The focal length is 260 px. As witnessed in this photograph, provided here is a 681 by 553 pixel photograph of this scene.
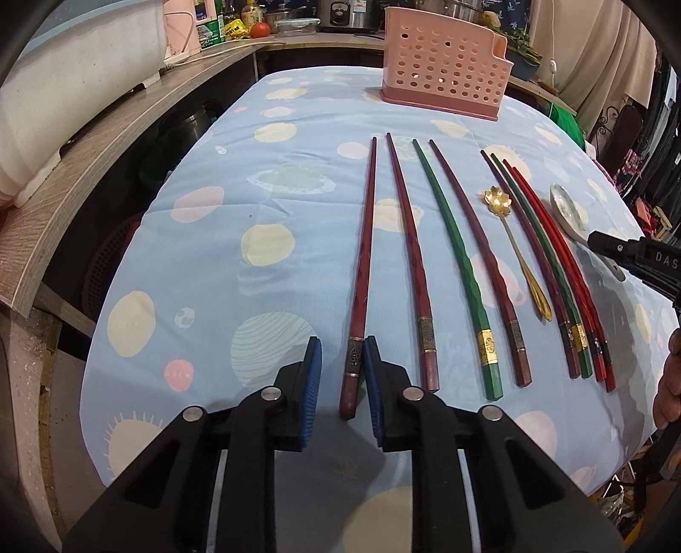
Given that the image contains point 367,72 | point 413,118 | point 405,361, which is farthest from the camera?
point 367,72

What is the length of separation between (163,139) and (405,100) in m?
0.508

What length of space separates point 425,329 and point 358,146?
178 millimetres

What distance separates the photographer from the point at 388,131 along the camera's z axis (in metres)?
0.245

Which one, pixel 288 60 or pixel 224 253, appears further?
pixel 288 60

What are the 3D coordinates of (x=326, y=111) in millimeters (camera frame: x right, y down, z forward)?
(-18, -198, 271)

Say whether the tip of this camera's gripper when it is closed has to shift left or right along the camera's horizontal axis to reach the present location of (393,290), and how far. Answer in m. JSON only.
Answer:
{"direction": "right", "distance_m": 0.029}

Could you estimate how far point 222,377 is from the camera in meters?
0.117

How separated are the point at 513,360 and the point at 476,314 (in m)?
0.037

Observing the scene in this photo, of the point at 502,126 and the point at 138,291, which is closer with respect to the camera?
the point at 138,291

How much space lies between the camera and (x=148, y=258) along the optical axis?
0.509 ft

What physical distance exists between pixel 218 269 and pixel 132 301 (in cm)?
7.1

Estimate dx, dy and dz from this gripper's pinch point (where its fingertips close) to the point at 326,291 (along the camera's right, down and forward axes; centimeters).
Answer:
(-0.8, -2.6, 1.5)

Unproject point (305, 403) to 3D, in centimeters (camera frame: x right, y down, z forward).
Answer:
(-1.1, 3.9, 7.3)

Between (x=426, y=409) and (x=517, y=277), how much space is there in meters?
0.134

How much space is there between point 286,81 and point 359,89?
0.138 meters

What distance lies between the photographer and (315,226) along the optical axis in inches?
6.68

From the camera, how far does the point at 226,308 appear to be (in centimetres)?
13.8

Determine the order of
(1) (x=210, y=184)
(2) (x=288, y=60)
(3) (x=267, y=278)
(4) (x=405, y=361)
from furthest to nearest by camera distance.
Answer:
(2) (x=288, y=60) → (1) (x=210, y=184) → (3) (x=267, y=278) → (4) (x=405, y=361)

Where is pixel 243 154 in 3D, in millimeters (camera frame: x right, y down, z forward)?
(-94, -116, 219)

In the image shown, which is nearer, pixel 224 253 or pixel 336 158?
pixel 224 253

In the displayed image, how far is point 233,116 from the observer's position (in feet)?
0.907

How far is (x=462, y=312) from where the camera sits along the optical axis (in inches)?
5.48

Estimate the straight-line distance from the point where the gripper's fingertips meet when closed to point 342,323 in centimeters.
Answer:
1.1

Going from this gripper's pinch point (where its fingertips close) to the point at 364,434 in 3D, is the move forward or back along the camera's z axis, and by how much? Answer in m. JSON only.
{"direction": "back", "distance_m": 0.025}

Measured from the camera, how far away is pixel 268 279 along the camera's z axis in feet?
0.486

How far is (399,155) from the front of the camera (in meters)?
0.220
